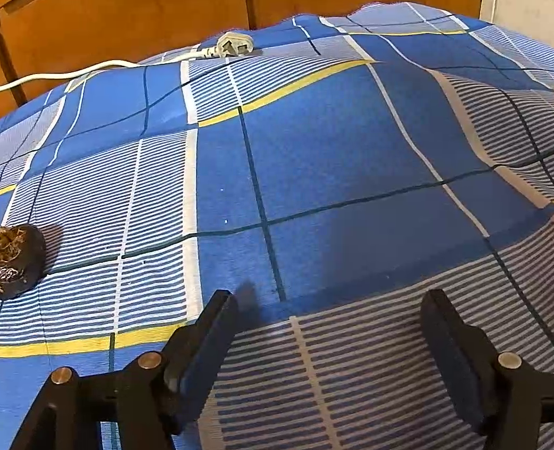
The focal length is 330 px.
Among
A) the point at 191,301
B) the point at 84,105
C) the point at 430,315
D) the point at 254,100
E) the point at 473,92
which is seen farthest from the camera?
the point at 84,105

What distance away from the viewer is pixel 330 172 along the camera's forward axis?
175 millimetres

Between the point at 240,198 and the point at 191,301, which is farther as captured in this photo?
the point at 240,198

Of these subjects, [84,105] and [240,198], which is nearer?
[240,198]

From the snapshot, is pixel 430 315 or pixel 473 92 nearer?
pixel 430 315

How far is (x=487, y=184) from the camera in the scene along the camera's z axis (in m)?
0.15

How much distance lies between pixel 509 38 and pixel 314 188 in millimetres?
364

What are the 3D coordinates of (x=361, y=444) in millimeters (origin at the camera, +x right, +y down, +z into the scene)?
(24, 71, 86)

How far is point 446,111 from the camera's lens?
0.18m

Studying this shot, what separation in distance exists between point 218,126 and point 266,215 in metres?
0.10

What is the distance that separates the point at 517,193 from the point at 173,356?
0.17 meters

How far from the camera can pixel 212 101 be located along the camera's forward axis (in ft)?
0.78

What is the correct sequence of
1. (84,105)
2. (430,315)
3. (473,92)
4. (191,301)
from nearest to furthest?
(430,315)
(191,301)
(473,92)
(84,105)

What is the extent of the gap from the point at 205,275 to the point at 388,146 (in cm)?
12.7

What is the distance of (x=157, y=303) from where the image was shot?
13.5cm

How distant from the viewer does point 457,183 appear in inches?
6.16

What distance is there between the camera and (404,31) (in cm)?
32.7

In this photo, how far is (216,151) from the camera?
20.2 centimetres

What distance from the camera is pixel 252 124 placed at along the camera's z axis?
0.711 ft

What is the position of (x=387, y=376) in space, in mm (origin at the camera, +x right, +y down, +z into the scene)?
(36, 53, 100)

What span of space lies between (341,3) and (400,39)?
0.14m

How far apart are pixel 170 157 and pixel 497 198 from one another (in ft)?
0.65

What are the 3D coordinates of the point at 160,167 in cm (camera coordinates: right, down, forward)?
(-7.6, -3.6, 20.1)
